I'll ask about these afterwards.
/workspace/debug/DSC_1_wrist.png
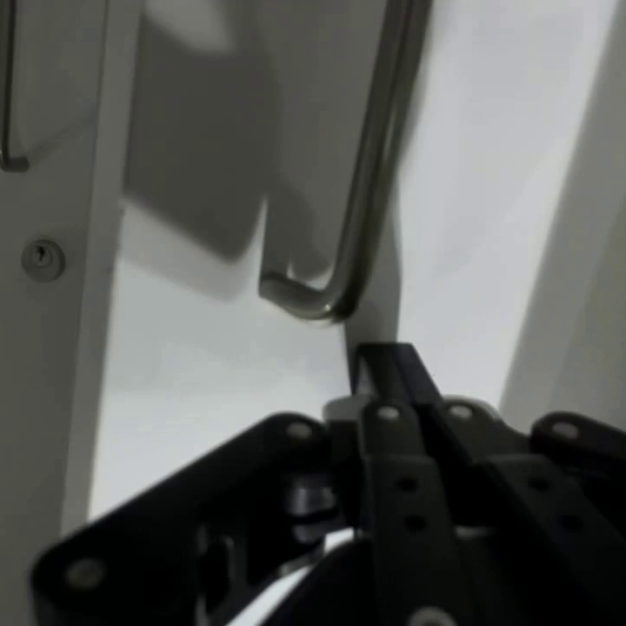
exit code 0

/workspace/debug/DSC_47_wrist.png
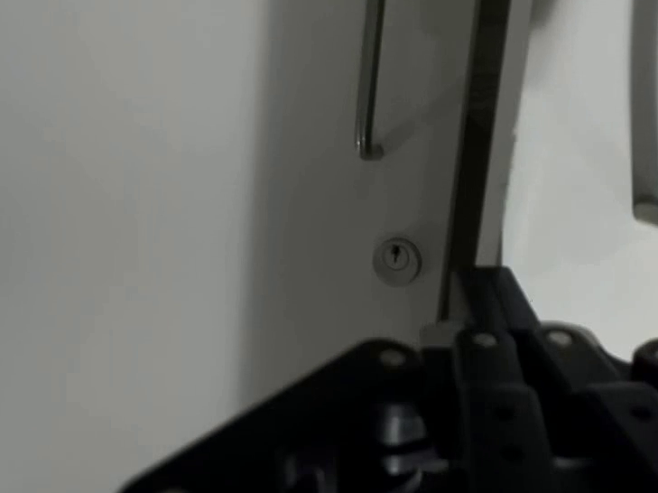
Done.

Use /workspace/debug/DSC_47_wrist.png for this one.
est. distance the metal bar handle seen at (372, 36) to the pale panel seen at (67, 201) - 7 inches
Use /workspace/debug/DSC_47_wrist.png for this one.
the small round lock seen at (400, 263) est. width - 1 inch
